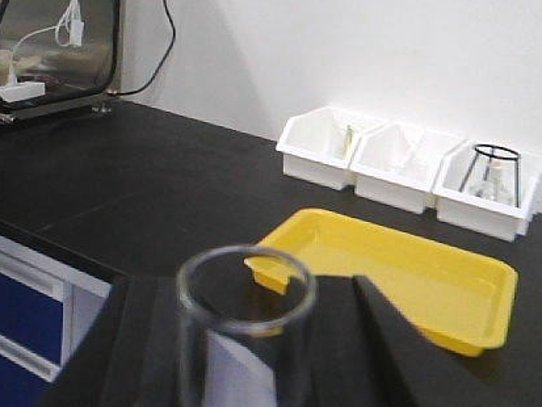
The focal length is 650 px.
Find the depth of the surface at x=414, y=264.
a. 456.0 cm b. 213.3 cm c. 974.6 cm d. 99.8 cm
d
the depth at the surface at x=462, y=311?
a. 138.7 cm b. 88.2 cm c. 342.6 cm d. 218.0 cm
b
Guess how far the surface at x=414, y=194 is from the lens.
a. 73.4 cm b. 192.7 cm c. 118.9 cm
c
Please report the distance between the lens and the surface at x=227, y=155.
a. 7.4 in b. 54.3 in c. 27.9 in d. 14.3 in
b
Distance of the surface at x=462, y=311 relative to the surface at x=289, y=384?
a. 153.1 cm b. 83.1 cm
b
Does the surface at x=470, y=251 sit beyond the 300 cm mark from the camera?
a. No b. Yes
a
